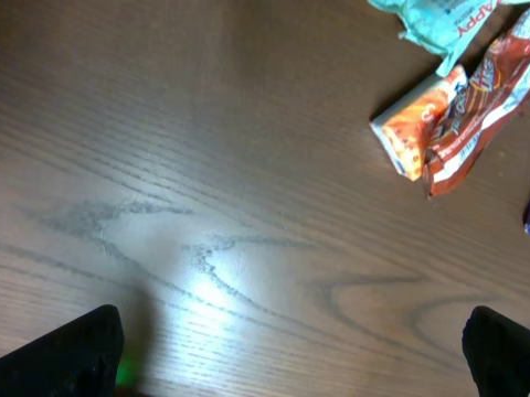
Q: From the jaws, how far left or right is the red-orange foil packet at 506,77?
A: That's 15 centimeters right.
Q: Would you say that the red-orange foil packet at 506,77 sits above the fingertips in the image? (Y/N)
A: Y.
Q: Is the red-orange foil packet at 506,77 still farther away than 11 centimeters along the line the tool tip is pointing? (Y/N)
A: Y
